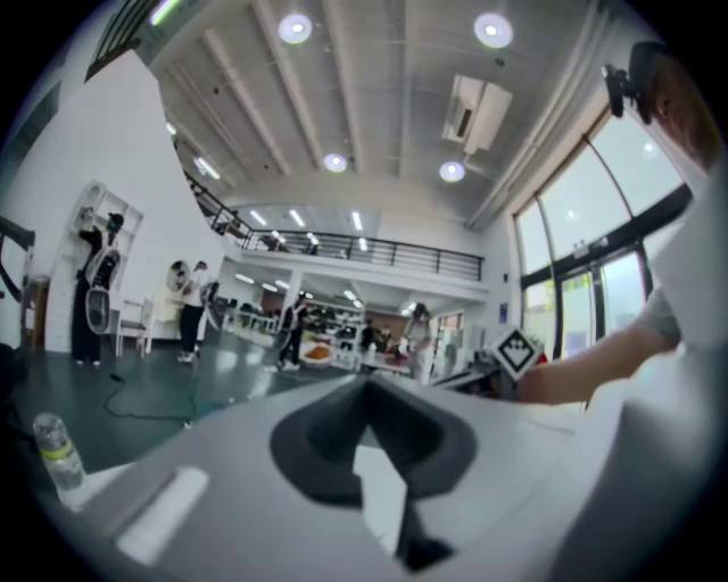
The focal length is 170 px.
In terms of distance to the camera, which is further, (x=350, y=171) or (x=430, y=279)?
(x=350, y=171)

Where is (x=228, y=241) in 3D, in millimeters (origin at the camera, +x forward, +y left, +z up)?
(4302, 4226, 1541)

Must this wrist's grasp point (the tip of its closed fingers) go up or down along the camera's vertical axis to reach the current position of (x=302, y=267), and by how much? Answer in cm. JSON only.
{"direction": "up", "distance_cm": 72.6}

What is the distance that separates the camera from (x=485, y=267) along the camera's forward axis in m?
4.249

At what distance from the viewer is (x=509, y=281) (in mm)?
3160

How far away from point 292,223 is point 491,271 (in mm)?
8655

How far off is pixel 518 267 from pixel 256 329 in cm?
1018.3

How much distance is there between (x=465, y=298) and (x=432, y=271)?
1.141 m

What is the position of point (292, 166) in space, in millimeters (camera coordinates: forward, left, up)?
(5330, 2770, 4737)

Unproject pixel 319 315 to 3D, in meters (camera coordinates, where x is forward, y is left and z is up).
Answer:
(4.551, 1.290, -0.646)

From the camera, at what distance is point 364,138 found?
13.179 ft

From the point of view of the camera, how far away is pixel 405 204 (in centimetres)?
491.6

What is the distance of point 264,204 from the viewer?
18.287 ft

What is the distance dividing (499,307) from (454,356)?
6.225 ft

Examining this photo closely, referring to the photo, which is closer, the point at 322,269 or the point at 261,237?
the point at 322,269

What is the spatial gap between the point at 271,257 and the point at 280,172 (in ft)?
12.209

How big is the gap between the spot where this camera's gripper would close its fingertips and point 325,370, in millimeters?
4107

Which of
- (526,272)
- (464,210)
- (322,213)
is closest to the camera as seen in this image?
(526,272)

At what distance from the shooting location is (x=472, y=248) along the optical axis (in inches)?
177.57

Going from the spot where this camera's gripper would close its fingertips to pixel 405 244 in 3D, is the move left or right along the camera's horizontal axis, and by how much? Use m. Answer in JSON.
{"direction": "right", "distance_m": 1.084}

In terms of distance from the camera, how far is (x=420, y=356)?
214.8 cm

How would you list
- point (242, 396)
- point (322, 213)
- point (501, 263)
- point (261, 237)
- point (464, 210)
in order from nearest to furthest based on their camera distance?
point (242, 396), point (501, 263), point (464, 210), point (261, 237), point (322, 213)

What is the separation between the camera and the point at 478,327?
13.355 feet

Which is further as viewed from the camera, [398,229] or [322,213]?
[322,213]

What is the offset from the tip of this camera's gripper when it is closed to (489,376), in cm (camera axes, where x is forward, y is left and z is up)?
(11.5, -19.1, -8.4)

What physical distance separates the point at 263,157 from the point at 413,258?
6410mm

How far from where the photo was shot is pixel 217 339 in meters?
3.547
